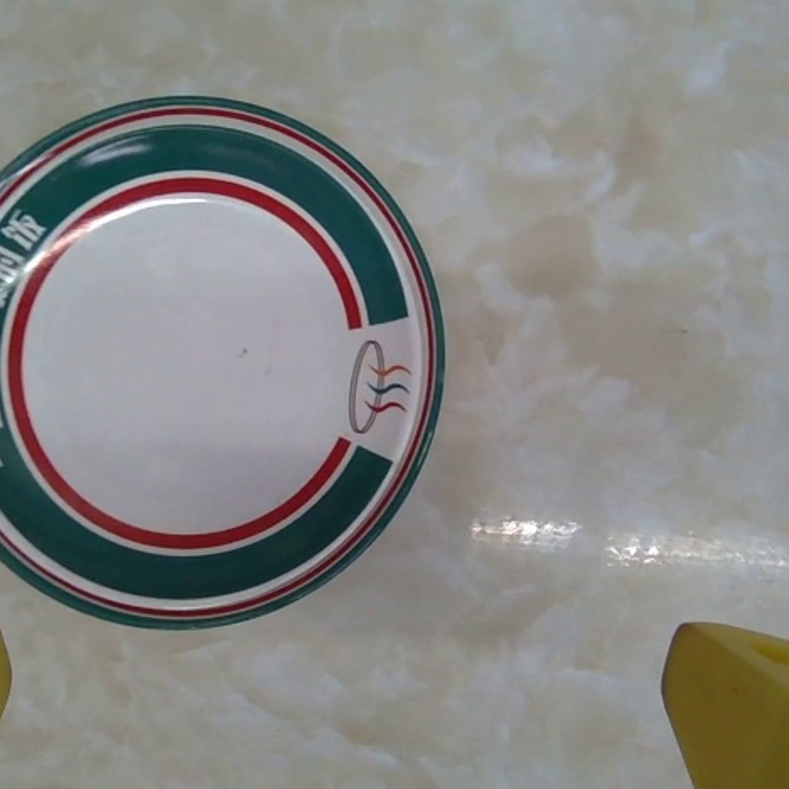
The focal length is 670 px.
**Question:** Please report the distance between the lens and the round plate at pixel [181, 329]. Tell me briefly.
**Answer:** That's 10.6 inches.

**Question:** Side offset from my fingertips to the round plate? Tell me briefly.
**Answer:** Approximately 2.4 inches to the left.

